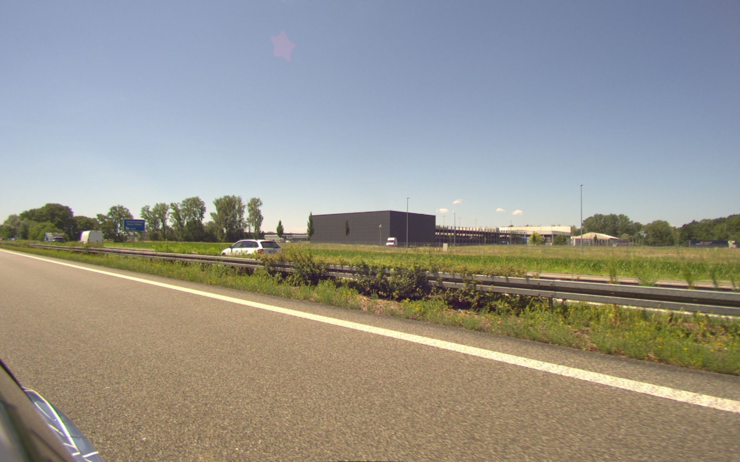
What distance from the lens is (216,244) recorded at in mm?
14741

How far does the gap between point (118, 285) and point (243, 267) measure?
12.2ft

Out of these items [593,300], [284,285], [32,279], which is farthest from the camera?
[32,279]

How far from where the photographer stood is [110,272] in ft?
55.5

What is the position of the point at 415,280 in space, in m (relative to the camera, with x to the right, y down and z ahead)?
(1.13, 1.09, 8.45)

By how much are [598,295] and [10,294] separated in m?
13.7

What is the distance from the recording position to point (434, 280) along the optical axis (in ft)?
27.0

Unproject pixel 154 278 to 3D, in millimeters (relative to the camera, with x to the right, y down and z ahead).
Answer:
(-7449, 1704, 13638)

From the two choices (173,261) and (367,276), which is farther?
(173,261)

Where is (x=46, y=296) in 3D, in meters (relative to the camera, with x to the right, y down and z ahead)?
(-8.02, 1.65, 9.71)

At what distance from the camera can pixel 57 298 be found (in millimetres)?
9520

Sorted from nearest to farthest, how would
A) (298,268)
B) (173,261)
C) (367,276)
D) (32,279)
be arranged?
(367,276)
(298,268)
(32,279)
(173,261)

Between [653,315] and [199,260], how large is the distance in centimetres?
1473

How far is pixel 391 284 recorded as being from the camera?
8746 millimetres

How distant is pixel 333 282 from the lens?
37.2 ft

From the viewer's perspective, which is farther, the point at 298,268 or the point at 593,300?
the point at 298,268

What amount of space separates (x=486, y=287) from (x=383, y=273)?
2517 mm

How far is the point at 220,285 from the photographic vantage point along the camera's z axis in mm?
11453

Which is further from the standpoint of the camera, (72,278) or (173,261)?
(173,261)

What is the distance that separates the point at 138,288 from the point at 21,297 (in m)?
2.59

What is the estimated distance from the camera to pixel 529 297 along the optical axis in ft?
23.9

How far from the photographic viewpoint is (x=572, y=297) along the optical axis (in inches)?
252

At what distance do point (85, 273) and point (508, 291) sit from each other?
17.3 metres
